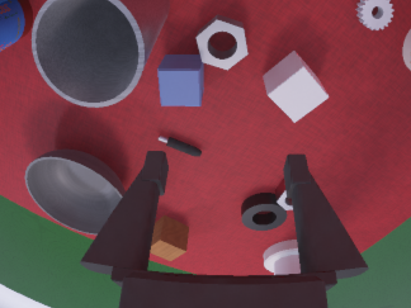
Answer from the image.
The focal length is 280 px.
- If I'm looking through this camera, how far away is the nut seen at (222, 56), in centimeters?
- Somewhere near 22.8 cm.
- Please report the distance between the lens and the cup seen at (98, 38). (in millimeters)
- 185 mm, roughly.
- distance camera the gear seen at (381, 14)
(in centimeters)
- That's 19.2 cm.
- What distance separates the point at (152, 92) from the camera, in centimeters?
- 27.1 cm.
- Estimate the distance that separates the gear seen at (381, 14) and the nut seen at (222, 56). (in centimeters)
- I get 14.8 cm.
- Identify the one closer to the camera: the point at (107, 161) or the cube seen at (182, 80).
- The cube seen at (182, 80) sits closer.
